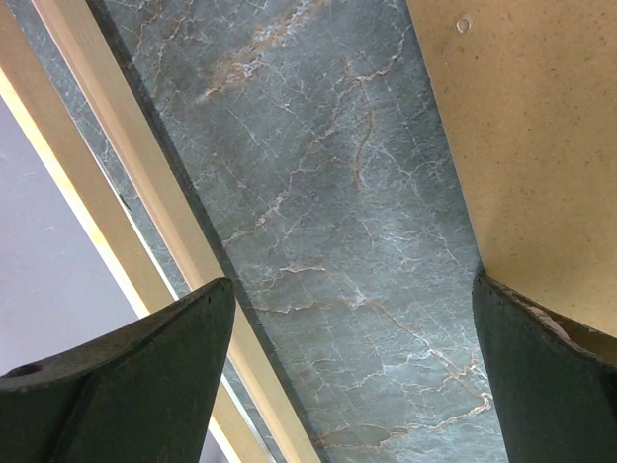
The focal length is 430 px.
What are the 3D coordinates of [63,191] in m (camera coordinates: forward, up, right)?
(0.171, 0.015, -0.091)

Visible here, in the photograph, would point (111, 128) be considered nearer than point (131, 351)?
No

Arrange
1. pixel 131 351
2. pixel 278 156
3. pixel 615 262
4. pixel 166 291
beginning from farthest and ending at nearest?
pixel 166 291
pixel 278 156
pixel 615 262
pixel 131 351

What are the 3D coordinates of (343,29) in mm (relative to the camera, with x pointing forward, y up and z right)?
(127, 60, 11)

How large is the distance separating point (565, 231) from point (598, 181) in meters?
0.018

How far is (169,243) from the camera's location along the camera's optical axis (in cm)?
19.9

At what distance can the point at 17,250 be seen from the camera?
25.8 centimetres

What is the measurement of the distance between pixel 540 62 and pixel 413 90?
0.035m

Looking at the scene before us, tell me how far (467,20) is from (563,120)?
0.036 metres

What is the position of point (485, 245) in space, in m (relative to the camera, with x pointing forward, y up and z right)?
(0.135, -0.005, 0.058)

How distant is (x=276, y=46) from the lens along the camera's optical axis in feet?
0.467

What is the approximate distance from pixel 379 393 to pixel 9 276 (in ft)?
0.694

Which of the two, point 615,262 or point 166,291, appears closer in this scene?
point 615,262

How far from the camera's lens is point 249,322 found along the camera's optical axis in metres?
0.229

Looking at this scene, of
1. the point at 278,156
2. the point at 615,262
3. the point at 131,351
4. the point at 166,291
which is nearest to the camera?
the point at 131,351

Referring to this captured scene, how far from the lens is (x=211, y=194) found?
0.195 m

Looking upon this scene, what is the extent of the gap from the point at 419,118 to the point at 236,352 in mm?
149

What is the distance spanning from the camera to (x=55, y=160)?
163 millimetres

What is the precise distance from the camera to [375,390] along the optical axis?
203mm

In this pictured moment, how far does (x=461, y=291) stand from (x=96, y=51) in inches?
6.70

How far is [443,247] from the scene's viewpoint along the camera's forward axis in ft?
0.473

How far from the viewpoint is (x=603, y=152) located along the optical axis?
0.339ft

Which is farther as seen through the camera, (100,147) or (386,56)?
(100,147)
